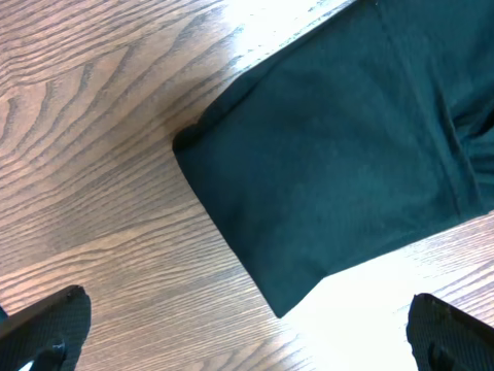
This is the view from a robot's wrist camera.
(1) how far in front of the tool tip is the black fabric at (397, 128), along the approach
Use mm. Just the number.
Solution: 178
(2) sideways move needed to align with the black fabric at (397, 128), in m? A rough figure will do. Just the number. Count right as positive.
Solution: +0.11
